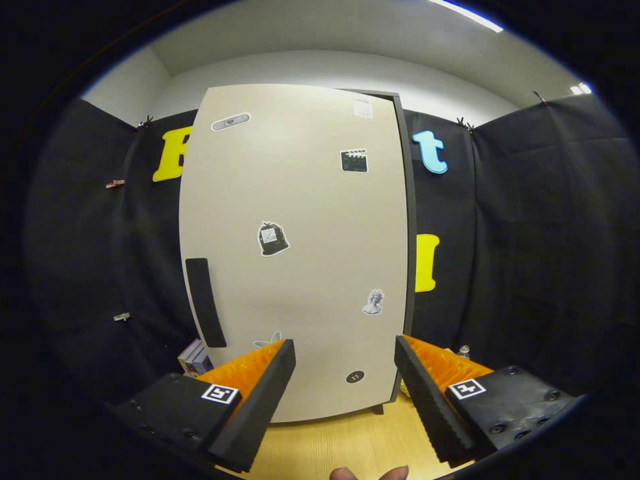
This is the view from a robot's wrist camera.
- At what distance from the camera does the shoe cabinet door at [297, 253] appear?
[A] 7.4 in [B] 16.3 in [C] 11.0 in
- [C] 11.0 in
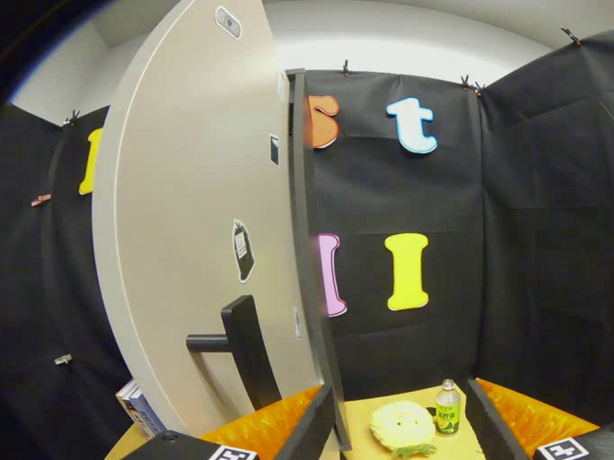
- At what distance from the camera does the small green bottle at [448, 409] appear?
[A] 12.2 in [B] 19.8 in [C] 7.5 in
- [B] 19.8 in
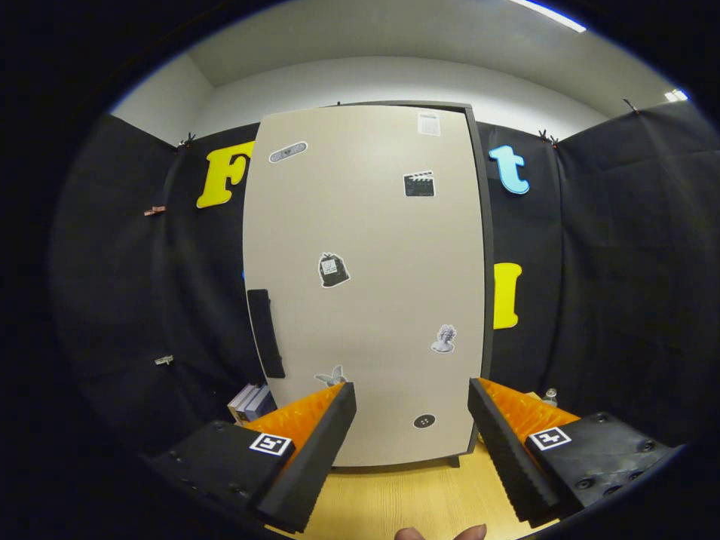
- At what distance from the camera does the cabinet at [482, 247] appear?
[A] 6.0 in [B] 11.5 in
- [B] 11.5 in
